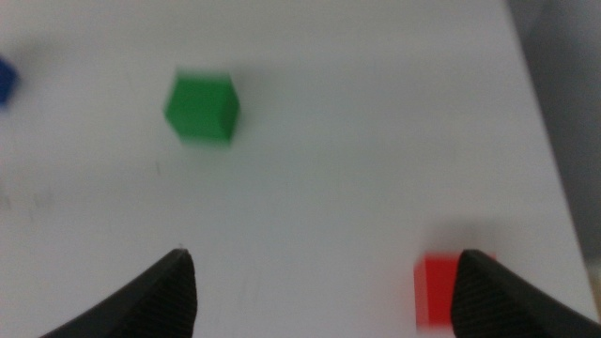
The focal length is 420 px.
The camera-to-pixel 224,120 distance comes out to 39.4 centimetres.
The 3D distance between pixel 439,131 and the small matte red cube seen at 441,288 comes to 17.2 centimetres.
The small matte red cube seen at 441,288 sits 29.0 centimetres from the camera.
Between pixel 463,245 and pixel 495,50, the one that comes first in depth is pixel 463,245.
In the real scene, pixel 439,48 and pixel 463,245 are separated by 21.8 centimetres, point to point.
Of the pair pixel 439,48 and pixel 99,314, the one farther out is pixel 439,48.
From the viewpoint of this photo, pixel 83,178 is 41.5 centimetres away.
